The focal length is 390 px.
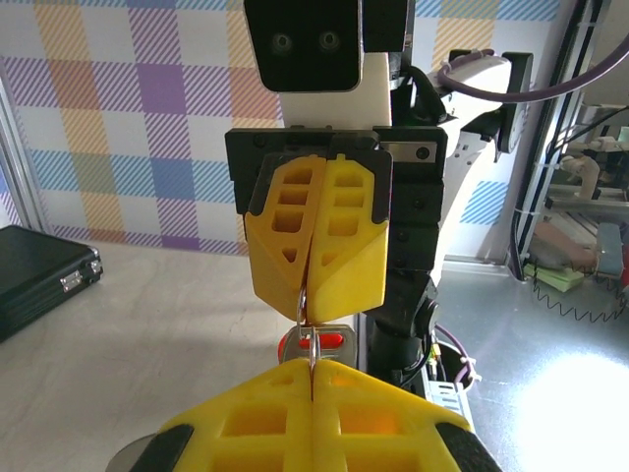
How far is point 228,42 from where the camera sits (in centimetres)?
66.9

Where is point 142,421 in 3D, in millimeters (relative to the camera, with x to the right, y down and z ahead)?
(-186, 206, 429)

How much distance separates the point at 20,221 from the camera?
847mm

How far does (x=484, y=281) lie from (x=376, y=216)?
0.659 meters

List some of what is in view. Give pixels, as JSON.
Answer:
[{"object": "small red-headed key", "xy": [333, 340]}]

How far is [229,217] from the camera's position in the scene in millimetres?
822

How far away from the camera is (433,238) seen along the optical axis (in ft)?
0.606

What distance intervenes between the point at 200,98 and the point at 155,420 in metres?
0.547

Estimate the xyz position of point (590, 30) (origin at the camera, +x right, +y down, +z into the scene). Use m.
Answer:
(0.416, -0.305, 0.565)

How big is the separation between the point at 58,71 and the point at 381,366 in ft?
2.563

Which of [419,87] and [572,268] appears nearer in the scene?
[419,87]

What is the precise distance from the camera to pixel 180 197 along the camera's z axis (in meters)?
0.815

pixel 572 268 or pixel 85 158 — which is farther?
pixel 85 158

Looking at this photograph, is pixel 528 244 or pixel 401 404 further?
pixel 528 244

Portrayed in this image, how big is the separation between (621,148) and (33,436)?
4.486ft

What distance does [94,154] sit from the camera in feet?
2.611

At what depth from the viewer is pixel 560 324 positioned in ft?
1.969

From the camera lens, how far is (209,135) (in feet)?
2.453
